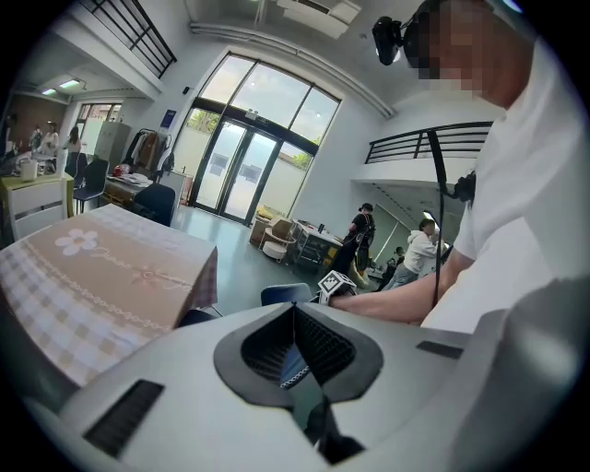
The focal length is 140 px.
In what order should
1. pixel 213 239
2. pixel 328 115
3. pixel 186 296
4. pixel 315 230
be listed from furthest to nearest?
pixel 328 115
pixel 315 230
pixel 213 239
pixel 186 296

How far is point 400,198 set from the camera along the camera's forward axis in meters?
3.579

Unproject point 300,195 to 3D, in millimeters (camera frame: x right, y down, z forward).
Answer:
(156, -1053, 3528)

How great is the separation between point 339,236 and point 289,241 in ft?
5.971

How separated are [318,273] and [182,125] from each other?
497.7cm

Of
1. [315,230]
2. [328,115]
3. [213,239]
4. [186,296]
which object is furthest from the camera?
[328,115]

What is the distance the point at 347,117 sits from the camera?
304.3 cm

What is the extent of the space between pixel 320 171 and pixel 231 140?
7.922ft

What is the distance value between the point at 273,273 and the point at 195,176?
3.134 m

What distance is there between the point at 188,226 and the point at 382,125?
5.775 metres

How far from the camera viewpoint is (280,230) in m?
2.962

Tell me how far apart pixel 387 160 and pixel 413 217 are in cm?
288.7

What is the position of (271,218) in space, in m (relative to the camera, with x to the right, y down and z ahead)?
(-0.571, -0.467, 3.485)

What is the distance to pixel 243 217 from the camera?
143.48 inches

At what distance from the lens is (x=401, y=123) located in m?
2.469

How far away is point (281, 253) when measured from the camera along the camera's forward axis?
8.398 ft

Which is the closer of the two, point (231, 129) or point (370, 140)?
point (231, 129)

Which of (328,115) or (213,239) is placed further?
(328,115)

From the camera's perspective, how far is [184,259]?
0.459 meters

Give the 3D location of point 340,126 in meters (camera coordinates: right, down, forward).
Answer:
(1.264, -2.983, 3.106)

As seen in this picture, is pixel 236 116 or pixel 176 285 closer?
pixel 176 285

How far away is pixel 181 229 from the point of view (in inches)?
79.14

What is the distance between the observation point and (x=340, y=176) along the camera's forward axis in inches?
139.08
